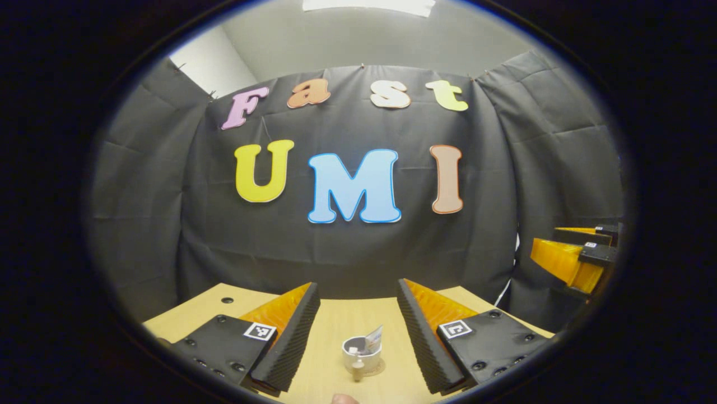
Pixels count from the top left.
Tell me the distance between the desktop near <336, 336> and the surface at <461, 285>. (in mm) About 649mm apart.
For this image, determine the depth of the desktop near <336, 336>. (in mm) 417mm.
Looking at this photo, is the surface at <274, 214> or the surface at <270, 322> farther from where the picture was taken? It's the surface at <274, 214>.
Checking: how far is the surface at <413, 186> from my camera right now? (in mm) It's 713mm away.
Give the 3D distance separating the surface at <265, 177> and the surface at <270, 322>. (in mm) They're about 769mm apart.
